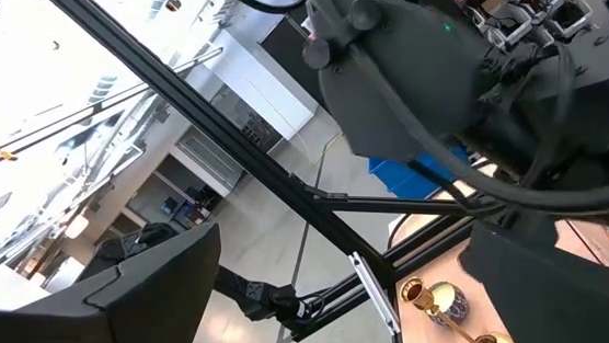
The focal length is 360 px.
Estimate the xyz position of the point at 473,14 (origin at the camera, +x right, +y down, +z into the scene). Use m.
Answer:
(0.936, -0.865, 1.931)

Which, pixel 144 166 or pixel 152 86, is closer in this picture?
pixel 152 86

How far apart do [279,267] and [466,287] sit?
3.04m

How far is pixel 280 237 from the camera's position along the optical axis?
4018 mm

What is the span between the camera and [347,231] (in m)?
0.65

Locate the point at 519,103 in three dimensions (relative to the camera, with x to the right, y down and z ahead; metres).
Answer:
(0.111, -0.035, 0.179)

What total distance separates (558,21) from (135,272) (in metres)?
2.40

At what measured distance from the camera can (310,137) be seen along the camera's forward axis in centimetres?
543.6

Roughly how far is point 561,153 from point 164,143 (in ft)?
18.45

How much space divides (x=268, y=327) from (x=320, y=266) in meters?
0.64

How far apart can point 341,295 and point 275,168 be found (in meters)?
0.35

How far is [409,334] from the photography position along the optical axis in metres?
0.57

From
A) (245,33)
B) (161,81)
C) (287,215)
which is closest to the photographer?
(161,81)

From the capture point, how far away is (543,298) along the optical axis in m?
0.08

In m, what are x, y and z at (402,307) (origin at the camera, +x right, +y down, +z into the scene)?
(0.175, 0.242, 0.620)

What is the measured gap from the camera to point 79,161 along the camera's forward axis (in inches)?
197.30

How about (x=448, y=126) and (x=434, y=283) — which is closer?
(x=448, y=126)

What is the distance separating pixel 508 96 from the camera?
0.600 ft

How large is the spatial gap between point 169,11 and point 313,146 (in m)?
2.66

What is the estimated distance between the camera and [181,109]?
56.6 centimetres

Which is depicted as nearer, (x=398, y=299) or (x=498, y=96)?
(x=498, y=96)

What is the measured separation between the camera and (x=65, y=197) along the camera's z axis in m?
5.07

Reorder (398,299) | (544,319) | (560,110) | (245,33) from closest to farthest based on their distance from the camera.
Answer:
1. (544,319)
2. (560,110)
3. (398,299)
4. (245,33)
